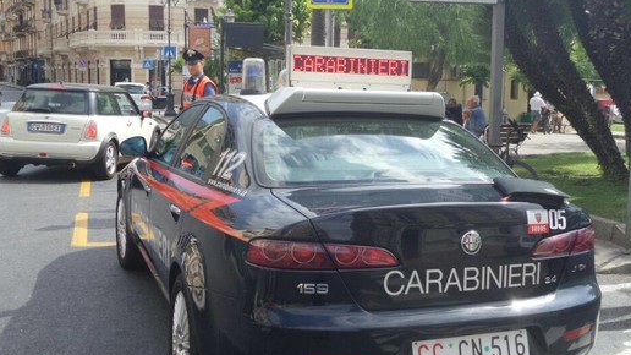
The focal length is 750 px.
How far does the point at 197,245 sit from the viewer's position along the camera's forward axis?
3432 mm

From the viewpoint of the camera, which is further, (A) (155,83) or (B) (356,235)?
(A) (155,83)

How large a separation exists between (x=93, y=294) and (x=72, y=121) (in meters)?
6.36

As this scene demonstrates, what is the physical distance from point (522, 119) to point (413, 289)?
29.2 metres

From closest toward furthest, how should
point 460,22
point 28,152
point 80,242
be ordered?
1. point 80,242
2. point 28,152
3. point 460,22

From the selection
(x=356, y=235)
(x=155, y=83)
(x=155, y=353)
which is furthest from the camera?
(x=155, y=83)

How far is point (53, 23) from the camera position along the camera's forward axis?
252 ft

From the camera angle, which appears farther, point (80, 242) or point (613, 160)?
point (613, 160)

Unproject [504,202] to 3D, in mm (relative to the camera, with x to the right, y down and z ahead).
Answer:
(803, 107, 3161)

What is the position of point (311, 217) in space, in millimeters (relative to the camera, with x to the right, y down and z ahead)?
(-16, 155, 2926)

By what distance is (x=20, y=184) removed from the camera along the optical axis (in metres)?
11.4

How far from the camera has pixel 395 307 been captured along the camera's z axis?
291cm

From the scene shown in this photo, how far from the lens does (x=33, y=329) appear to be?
479 cm

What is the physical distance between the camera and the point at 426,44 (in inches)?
1196

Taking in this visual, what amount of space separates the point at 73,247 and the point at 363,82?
3.48m

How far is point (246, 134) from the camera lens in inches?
144

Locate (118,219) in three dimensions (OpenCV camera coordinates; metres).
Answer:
(-1.69, 0.36, 6.48)

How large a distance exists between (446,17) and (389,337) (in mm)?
27677

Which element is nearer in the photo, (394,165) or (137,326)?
(394,165)

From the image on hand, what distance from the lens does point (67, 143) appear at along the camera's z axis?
11401 mm

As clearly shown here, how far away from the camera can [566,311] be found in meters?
3.14

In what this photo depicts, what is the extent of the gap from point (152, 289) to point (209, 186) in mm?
2288

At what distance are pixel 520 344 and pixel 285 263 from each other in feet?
3.35
